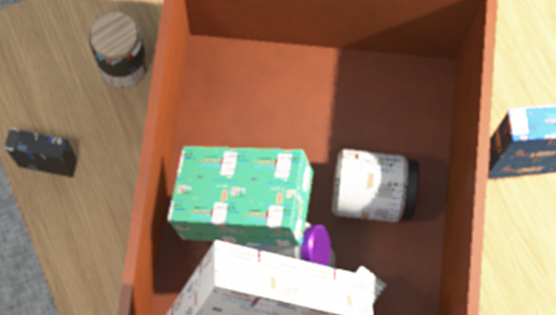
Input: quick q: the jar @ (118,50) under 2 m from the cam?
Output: Yes.
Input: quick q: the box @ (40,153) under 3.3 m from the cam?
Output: Yes.
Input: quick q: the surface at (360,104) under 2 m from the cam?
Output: Yes.
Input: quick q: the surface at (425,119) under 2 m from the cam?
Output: Yes.
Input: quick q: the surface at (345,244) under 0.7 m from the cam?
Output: No.
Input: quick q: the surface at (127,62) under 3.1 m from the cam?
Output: Yes.
